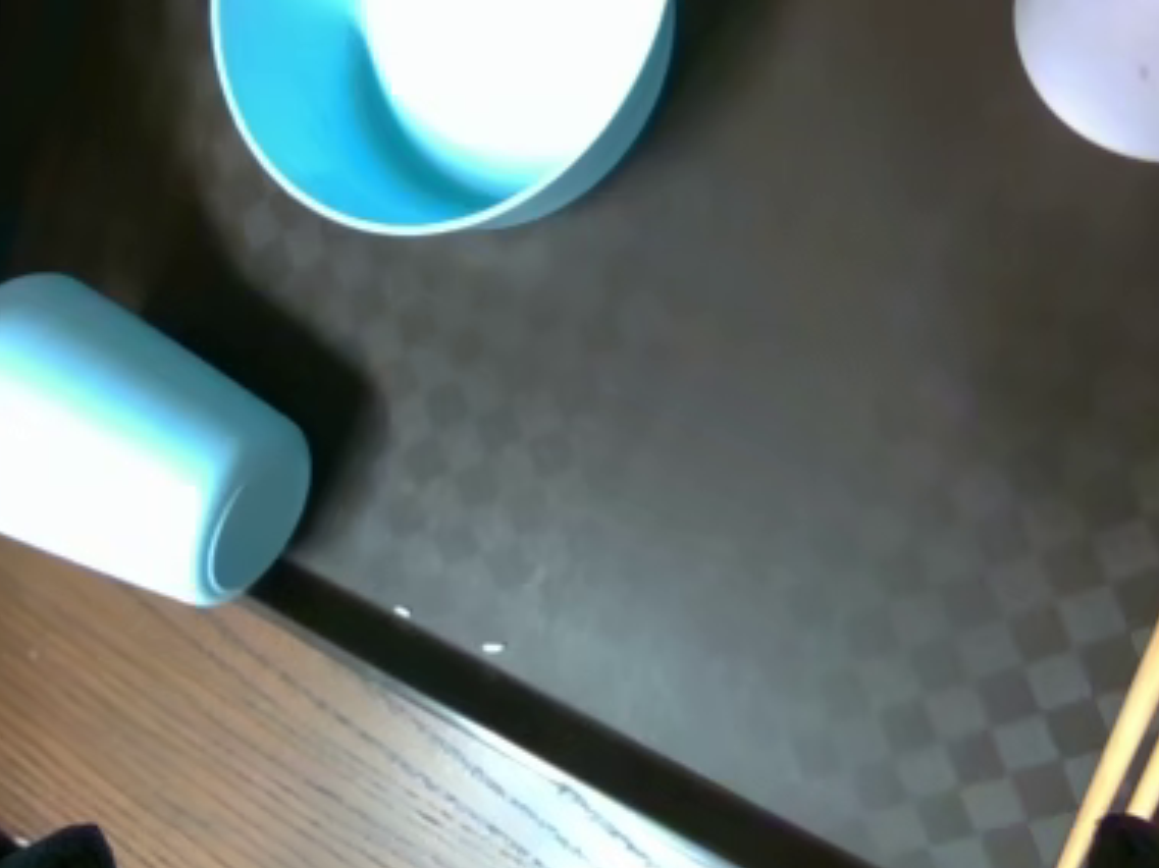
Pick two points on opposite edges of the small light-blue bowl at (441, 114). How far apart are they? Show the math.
Physical size: about 10.3 cm
Edges: (233, 116), (646, 116)
Size in pixels = 646 - 233 = 413 px
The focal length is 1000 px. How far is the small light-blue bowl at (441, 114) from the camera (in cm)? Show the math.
Depth = focal length * physical size / size in pixels = 1000 * 10.3 / 413 = 24.9 cm
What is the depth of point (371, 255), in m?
0.289
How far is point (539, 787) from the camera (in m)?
0.288
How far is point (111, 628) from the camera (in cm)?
33.5
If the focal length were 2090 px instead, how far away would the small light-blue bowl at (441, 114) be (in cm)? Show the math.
Depth = focal length * physical size / size in pixels = 2090 * 10.3 / 413 = 52.1 cm
